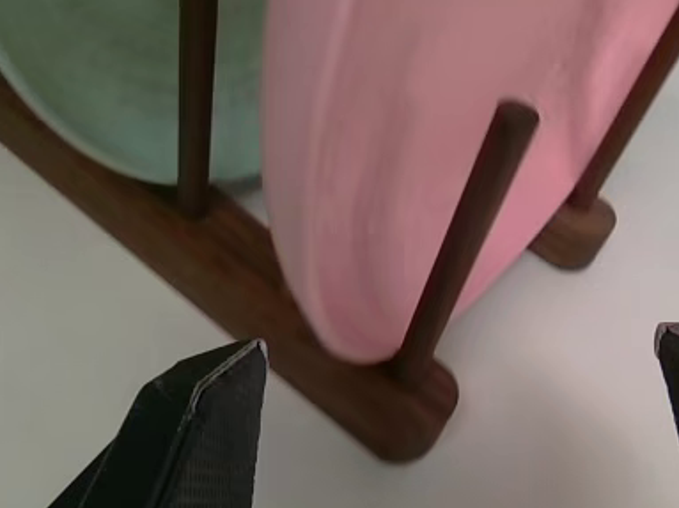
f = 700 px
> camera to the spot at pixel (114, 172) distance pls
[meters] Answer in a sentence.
The estimated depth of the spot at pixel (114, 172) from the camera is 0.207 m.
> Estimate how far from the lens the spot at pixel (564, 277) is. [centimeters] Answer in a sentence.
The distance from the camera to the spot at pixel (564, 277) is 23.1 cm.
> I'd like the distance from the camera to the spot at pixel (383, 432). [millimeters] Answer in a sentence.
The z-distance from the camera to the spot at pixel (383, 432) is 163 mm.
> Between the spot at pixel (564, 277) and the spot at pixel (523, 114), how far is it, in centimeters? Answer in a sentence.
The vector from the spot at pixel (523, 114) to the spot at pixel (564, 277) has a length of 12.4 cm.
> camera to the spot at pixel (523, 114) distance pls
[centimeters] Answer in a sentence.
Along the camera's viewing axis, the spot at pixel (523, 114) is 12.0 cm out.
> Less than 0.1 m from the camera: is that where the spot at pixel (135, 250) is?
No.
